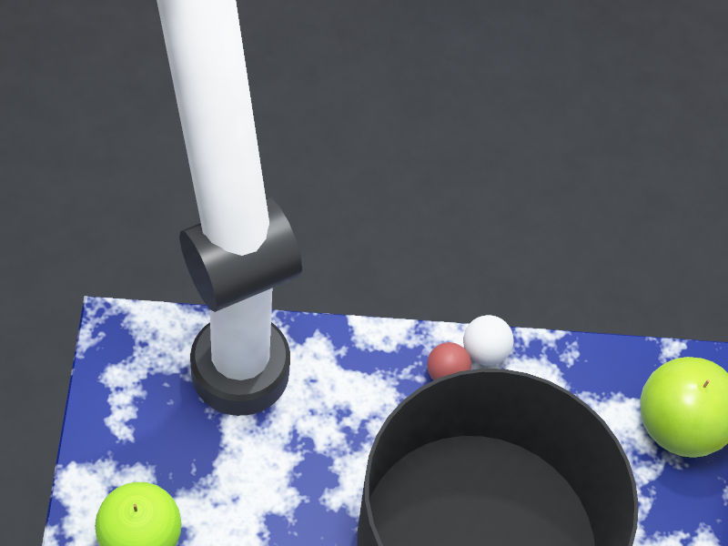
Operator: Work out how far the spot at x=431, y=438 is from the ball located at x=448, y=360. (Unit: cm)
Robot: Roughly 6.5 centimetres.
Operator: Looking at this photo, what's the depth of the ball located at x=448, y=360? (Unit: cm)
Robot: It's about 111.4 centimetres away.
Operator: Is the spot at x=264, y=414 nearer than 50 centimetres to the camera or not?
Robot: No
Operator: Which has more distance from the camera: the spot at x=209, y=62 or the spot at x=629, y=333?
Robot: the spot at x=629, y=333
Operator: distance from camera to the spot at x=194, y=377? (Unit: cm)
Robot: Roughly 109.9 centimetres from the viewpoint.
